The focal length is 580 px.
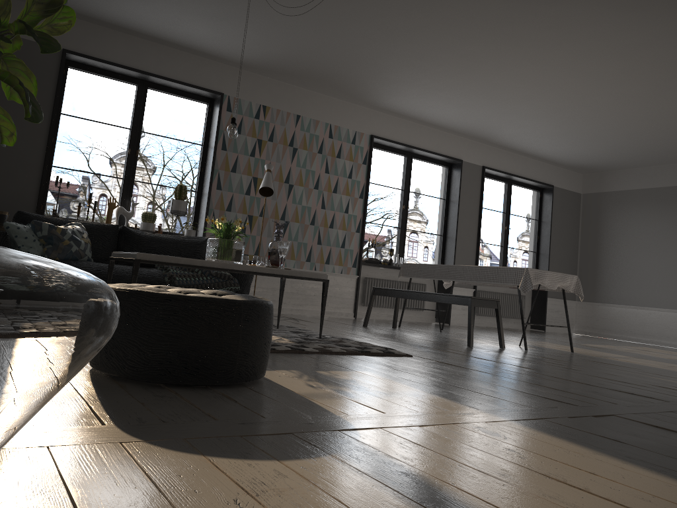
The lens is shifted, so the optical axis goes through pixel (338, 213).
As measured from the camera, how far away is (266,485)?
4.01ft

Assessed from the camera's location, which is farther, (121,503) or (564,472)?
(564,472)

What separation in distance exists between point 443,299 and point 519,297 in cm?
74

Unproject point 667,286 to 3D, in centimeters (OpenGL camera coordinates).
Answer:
(536, -117, -953)

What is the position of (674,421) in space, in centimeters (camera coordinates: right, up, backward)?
(143, -89, -250)

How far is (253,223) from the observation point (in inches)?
290

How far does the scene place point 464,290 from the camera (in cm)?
930

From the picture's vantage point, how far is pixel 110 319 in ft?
1.78

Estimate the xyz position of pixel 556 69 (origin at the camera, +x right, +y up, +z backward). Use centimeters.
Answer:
(237, 158, -637)

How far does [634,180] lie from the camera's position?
1028 centimetres

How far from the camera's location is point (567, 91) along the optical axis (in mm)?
6994

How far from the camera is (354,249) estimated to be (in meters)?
8.19

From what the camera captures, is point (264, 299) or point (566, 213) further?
point (566, 213)

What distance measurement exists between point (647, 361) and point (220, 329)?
5120 millimetres

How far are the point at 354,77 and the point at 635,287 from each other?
630 cm

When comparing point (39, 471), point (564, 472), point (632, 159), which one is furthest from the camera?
point (632, 159)

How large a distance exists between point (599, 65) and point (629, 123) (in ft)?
7.03

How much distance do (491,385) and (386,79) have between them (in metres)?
4.89

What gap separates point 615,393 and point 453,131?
6425 millimetres

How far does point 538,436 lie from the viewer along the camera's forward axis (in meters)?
1.94

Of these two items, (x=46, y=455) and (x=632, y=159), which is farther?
(x=632, y=159)

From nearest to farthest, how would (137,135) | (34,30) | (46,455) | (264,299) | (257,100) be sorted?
(46,455) < (34,30) < (264,299) < (137,135) < (257,100)

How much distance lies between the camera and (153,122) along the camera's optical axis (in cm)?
3763
